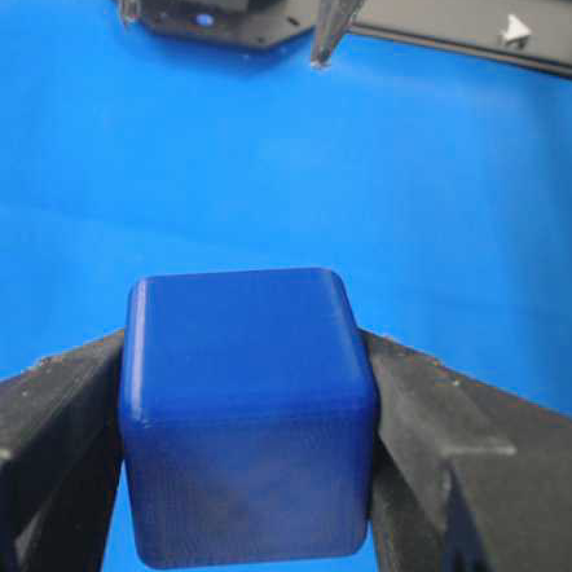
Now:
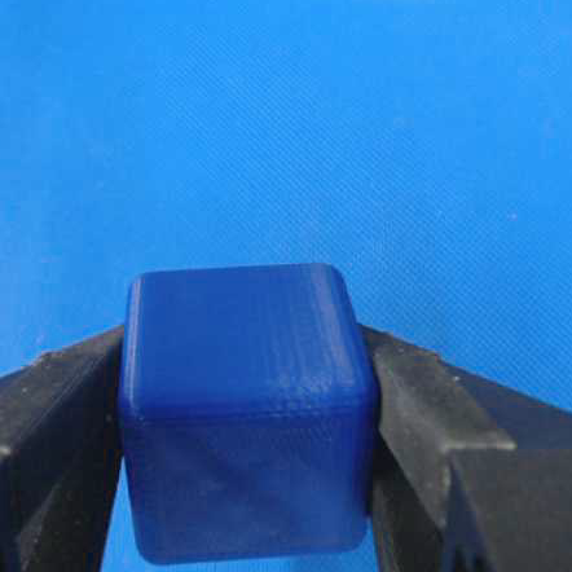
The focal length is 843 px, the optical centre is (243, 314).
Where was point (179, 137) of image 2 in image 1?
hidden
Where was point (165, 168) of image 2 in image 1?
hidden
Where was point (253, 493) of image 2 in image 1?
moved
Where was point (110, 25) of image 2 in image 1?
[70, 308]
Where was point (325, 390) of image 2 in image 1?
moved
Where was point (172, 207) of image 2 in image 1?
hidden
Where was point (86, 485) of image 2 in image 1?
on the gripper
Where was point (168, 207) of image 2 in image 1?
hidden
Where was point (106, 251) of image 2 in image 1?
hidden
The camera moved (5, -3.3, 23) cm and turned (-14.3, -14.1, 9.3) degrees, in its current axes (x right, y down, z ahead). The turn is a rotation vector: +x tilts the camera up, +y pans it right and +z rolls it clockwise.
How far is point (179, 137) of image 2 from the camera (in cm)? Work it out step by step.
In image 1: hidden, so can't triangulate
Depth ≈ 23.2 cm
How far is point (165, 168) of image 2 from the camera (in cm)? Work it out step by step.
In image 1: hidden, so can't triangulate
Depth ≈ 22.9 cm
